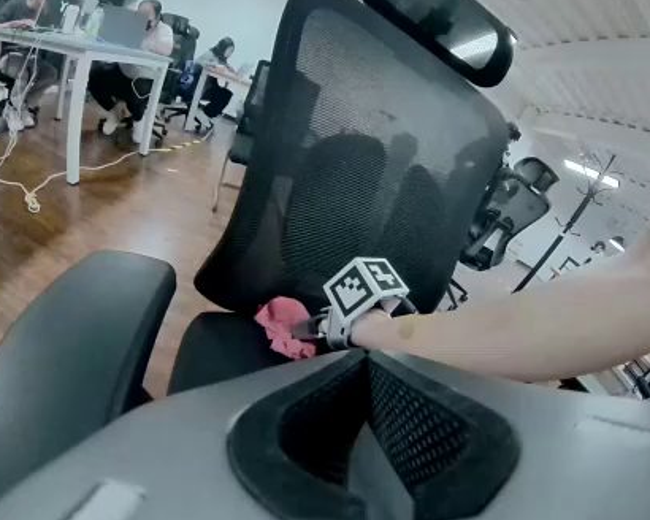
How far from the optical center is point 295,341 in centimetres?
39.0

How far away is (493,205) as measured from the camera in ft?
3.842

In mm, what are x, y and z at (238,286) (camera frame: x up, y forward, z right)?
(-41, 373, -135)

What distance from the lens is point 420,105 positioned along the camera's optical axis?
1.028 feet

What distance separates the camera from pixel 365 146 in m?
0.323

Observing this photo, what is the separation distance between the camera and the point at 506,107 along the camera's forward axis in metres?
2.832

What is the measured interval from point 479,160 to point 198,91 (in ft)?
8.559

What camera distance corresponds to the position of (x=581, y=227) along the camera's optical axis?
2.728m

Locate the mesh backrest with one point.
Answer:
(359, 179)

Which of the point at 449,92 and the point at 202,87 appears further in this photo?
the point at 202,87

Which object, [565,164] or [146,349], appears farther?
[565,164]

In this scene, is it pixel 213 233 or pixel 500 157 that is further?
pixel 213 233

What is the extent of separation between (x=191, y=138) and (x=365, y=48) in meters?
2.369

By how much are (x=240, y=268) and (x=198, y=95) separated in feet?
8.289

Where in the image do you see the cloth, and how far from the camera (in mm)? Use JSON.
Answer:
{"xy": [282, 322], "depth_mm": 403}

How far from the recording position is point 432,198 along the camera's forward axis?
1.245ft

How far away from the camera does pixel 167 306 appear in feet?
0.517

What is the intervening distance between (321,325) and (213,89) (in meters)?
2.807

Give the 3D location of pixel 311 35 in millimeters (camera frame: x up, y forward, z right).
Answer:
(296, 247, -29)
